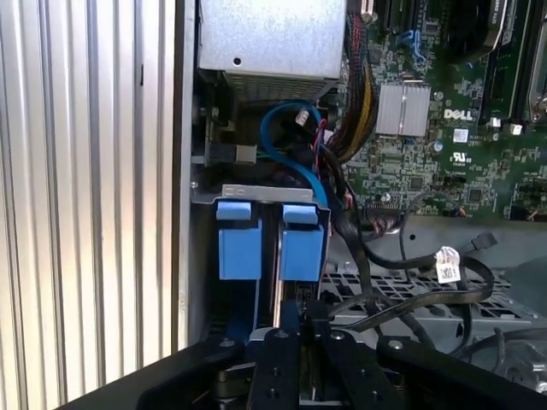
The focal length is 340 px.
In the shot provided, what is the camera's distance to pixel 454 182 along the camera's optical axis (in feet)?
1.000

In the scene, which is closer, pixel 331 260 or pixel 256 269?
pixel 256 269

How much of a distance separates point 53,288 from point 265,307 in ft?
0.812

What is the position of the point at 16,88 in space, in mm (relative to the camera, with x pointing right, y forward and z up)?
(-230, 299, 108)

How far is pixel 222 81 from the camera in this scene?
6.53 inches

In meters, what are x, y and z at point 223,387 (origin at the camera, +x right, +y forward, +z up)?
(-0.015, 0.102, -0.054)

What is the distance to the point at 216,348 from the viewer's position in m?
0.106

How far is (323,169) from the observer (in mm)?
228

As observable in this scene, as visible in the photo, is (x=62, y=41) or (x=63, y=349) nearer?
(x=62, y=41)

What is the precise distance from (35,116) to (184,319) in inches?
10.34

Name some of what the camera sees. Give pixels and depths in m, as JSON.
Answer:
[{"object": "blue-tabbed silver disk", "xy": [300, 253], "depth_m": 0.170}]

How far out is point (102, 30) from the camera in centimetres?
29.5

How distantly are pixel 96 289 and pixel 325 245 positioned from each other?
26.6 cm

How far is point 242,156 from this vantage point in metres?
0.212

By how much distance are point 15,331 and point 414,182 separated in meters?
0.416

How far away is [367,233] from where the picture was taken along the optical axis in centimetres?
30.6

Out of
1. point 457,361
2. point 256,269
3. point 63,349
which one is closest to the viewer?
point 457,361

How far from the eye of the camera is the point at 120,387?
3.34 inches
